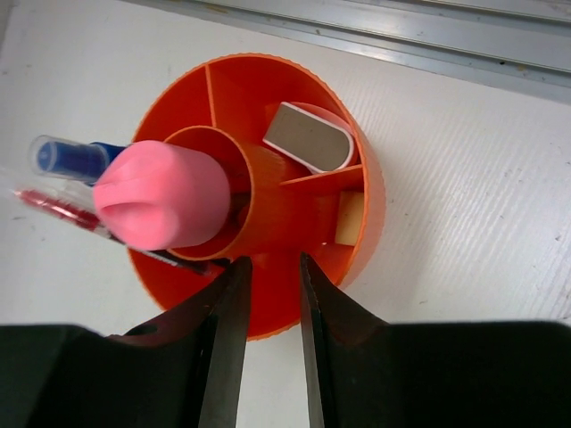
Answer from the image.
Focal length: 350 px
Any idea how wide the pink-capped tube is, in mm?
~51 mm
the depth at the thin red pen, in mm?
~180 mm
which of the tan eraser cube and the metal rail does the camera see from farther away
The metal rail
